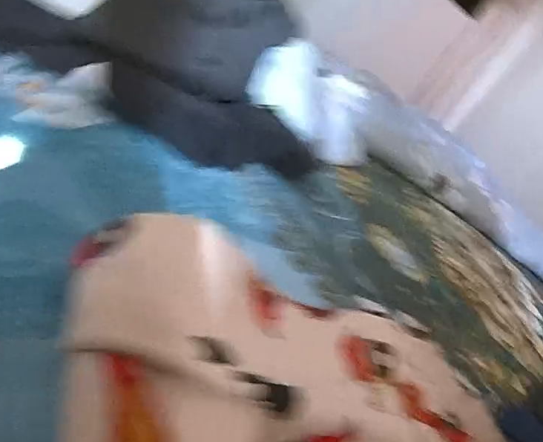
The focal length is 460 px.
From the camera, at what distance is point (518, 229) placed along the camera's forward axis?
36.34 inches

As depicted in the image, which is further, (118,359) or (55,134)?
(55,134)

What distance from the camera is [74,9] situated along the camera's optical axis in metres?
0.41

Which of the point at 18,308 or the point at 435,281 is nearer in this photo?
the point at 18,308

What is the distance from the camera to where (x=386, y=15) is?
1771mm

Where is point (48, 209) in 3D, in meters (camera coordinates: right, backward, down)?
(-0.124, -0.236, -0.011)

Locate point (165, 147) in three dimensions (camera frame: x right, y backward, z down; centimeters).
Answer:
(-8.5, -37.0, -6.3)

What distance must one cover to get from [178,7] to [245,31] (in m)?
0.07

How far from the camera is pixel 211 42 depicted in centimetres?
40.6

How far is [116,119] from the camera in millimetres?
374

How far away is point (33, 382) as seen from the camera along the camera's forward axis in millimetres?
151

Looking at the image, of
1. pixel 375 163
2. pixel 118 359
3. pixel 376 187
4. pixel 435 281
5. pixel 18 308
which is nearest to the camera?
pixel 118 359

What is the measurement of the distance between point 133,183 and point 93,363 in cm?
18.4

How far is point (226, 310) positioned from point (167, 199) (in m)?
0.15

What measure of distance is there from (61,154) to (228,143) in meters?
0.14

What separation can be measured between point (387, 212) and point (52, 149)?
0.40 metres

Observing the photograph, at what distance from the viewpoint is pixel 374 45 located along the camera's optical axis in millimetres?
1845

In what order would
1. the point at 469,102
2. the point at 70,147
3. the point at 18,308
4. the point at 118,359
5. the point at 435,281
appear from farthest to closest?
1. the point at 469,102
2. the point at 435,281
3. the point at 70,147
4. the point at 18,308
5. the point at 118,359

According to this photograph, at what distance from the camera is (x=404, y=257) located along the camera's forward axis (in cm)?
47.7

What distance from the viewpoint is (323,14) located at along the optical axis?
5.744 ft

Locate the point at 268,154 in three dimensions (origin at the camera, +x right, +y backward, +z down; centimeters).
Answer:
(-0.2, -41.7, -6.1)

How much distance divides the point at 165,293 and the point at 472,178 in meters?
0.87

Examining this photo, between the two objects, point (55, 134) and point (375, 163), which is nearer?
point (55, 134)
